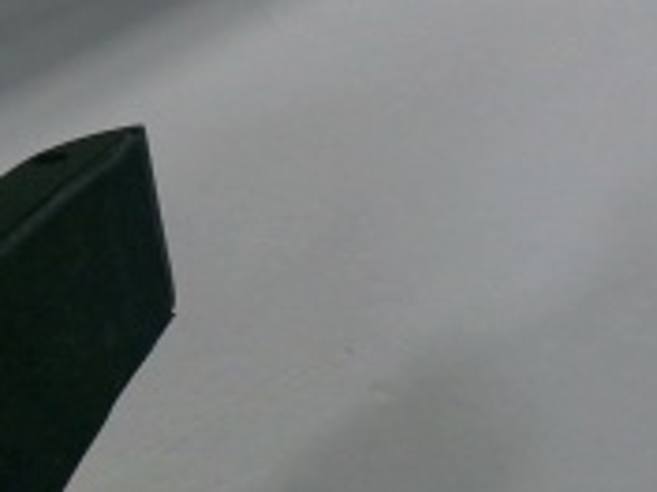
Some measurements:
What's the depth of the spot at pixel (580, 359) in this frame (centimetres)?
Somewhere near 14.6 centimeters.
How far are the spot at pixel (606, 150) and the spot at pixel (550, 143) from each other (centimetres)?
Around 1.2 centimeters.
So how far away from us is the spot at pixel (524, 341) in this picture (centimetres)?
I'd estimate 15.0 centimeters.
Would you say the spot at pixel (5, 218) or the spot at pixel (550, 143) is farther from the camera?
The spot at pixel (550, 143).
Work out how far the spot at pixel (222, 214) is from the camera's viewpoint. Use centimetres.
I'd say 17.0 centimeters.
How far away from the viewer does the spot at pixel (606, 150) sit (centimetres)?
Estimated at 16.7 centimeters.
